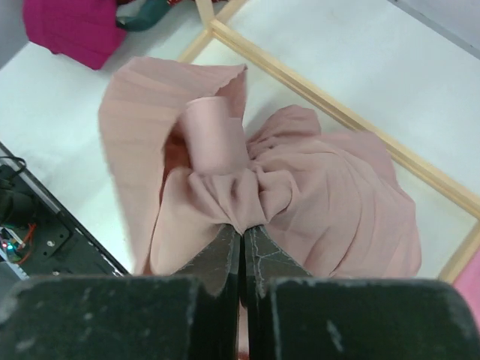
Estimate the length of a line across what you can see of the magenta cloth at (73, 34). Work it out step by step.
Real size ≈ 18.4 cm
Edge pixels: (27, 34), (125, 34)
Size in the image = 125 - 27 = 98 px
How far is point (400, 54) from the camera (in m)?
0.599
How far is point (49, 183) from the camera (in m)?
0.598
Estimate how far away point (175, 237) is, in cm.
14.0
